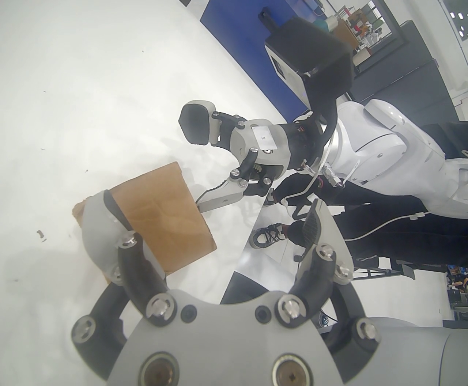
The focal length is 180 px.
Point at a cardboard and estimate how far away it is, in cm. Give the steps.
Location: (156, 203)
Edge pixels: (142, 174), (185, 265)
Size in pixels = √((185 − 142)² + (265 − 174)²) = 101 px
Real size ≈ 8.1 cm
Distance = focal length × real size ÷ size in pixels = 180 × 8.1 ÷ 101 = 14.4 cm
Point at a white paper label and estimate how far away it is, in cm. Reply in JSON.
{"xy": [264, 137], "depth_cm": 19.4}
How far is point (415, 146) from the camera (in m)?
0.20
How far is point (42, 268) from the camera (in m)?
0.15
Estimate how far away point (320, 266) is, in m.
0.08
